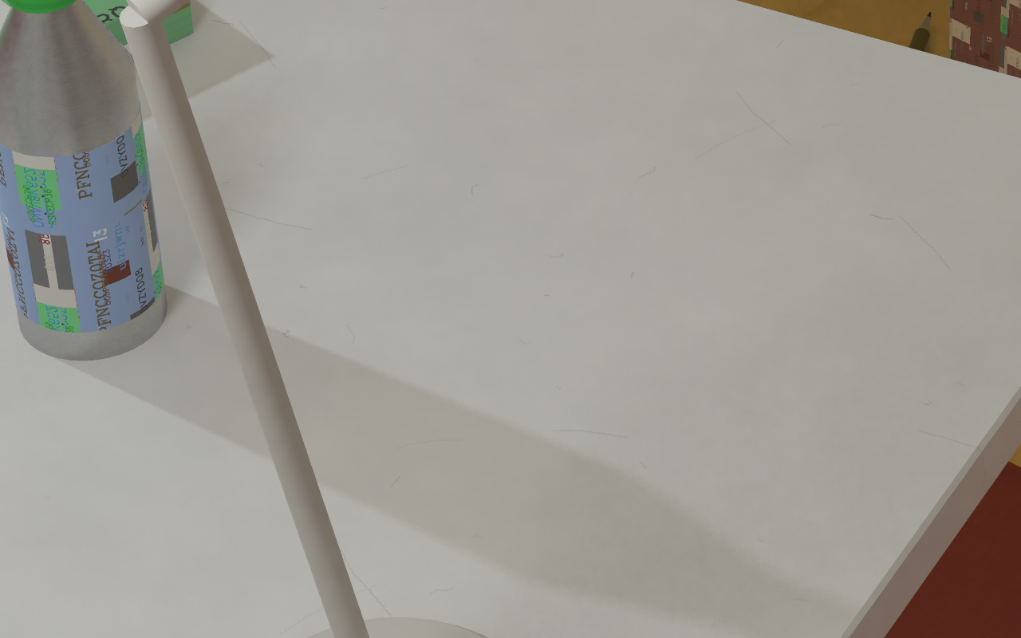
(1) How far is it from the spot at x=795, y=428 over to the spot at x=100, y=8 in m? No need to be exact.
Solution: 0.4 meters
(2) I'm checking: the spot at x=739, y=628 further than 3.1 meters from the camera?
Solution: no
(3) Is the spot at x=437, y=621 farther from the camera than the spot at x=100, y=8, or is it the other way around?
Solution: the spot at x=100, y=8
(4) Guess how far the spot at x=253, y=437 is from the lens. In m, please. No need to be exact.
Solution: 1.5 meters
